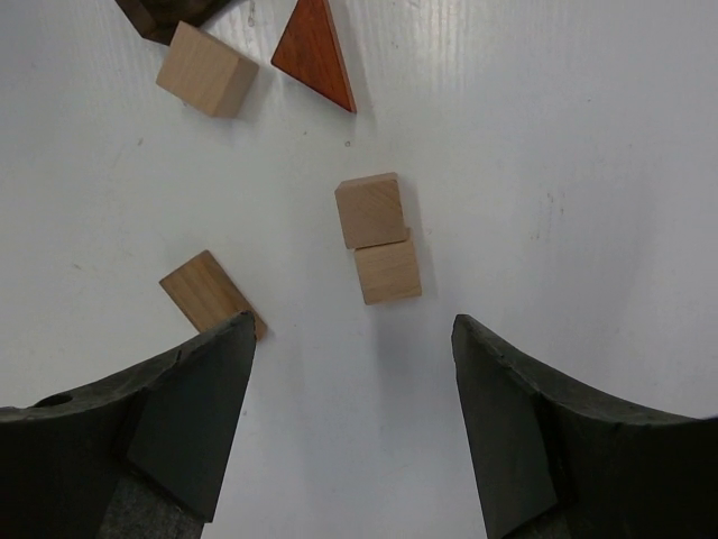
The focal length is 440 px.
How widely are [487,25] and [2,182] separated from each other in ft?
0.906

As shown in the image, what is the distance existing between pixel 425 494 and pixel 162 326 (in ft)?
0.683

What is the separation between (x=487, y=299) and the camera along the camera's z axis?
0.827 ft

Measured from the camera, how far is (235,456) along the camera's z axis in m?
0.301

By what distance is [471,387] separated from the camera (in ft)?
0.386

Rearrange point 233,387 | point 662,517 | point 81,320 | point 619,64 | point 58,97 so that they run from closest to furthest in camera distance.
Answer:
point 662,517
point 233,387
point 619,64
point 58,97
point 81,320

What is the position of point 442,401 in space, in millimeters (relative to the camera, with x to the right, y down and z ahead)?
(47, 84, 277)

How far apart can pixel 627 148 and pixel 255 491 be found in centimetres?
31.7

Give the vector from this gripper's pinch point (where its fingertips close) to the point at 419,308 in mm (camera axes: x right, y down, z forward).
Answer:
(35, 5, 107)

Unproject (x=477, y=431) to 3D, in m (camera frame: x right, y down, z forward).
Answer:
(0.028, 0.042, 0.113)

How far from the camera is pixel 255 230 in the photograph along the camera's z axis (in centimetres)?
24.8

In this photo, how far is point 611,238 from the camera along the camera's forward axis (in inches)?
9.30

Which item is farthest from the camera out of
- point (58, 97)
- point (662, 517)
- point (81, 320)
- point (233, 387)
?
point (81, 320)

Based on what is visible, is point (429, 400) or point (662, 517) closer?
point (662, 517)

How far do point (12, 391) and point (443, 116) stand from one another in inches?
13.00

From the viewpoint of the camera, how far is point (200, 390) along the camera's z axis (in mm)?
102

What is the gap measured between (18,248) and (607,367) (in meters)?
0.360

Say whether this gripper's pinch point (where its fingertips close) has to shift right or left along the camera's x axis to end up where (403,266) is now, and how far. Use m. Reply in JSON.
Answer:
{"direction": "right", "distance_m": 0.023}

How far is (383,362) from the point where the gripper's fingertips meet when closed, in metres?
0.128

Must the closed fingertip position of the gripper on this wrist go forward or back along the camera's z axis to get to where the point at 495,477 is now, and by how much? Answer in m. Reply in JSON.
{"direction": "back", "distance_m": 0.053}

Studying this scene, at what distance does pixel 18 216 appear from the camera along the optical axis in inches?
10.01

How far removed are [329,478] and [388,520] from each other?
0.054 metres

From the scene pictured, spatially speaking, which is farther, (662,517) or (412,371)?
(412,371)

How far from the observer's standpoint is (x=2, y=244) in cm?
26.1

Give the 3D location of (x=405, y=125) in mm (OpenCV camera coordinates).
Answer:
(19, -72, 224)

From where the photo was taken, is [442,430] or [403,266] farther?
[442,430]

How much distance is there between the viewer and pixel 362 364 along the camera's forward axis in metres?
0.271
